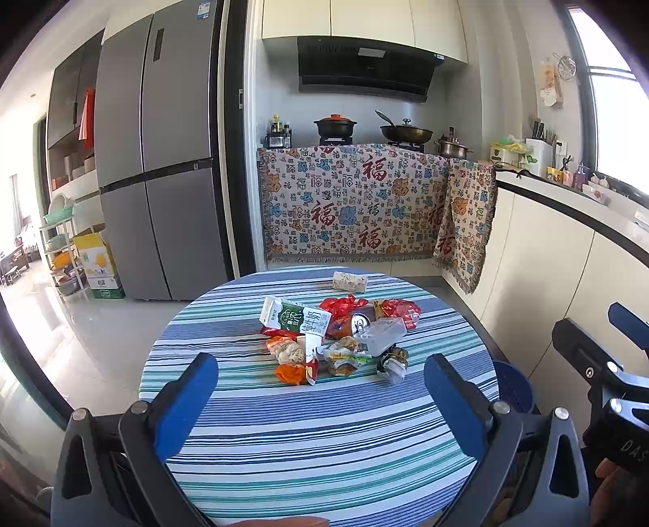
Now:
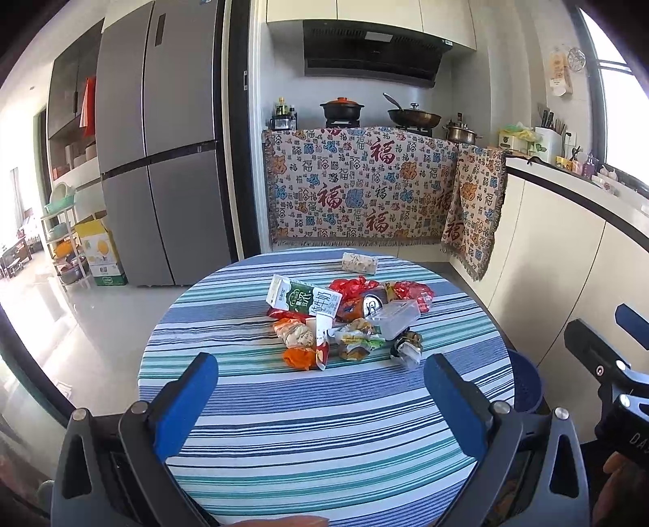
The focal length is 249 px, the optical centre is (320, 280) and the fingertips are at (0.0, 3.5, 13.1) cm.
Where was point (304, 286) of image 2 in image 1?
[295, 306]
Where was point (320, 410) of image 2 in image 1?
[310, 421]
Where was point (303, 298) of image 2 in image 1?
[294, 318]
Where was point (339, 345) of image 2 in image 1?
[328, 362]
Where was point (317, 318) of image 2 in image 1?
[307, 337]
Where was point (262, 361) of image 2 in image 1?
[255, 377]
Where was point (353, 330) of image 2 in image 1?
[340, 348]
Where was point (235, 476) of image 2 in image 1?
[230, 482]
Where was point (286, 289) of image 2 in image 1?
[277, 309]
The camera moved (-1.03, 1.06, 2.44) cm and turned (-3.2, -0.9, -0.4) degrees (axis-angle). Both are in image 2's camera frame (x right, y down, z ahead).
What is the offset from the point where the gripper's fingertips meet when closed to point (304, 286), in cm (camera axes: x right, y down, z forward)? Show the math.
In image 1: (295, 306)
Lens distortion: small
Without the rotation = (295, 306) rotated by (3.2, 0.9, 0.4) degrees = (299, 292)
Parallax in y = 292 - 286 = 6 px, too small to triangulate
Depth by eye: about 39.0 cm
Right of the camera = (x - centre x) * depth / focal length = (304 - 320) * 39.0 / 249 = -2.5 cm
Down from the camera = (y - centre y) * depth / focal length = (286 - 280) * 39.0 / 249 = 0.9 cm
From the fingertips = (right, down, depth) - fingertips = (-2.5, 0.9, 39.0) - (0.0, 3.5, 13.1) = (-2.5, -2.6, 25.9) cm
Would closing now pinch that exact spot? no
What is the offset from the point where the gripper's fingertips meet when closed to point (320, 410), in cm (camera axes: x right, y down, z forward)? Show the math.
In image 1: (310, 421)
Lens distortion: too large to triangulate
Depth by eye: about 29.0 cm
Right of the camera: about 0.0 cm
Down from the camera: about 16.8 cm
From the fingertips = (right, down, depth) - fingertips = (0.0, 16.8, 29.0) - (0.0, 3.5, 13.1) = (0.0, 13.3, 15.9) cm
Would closing now pinch that exact spot? no
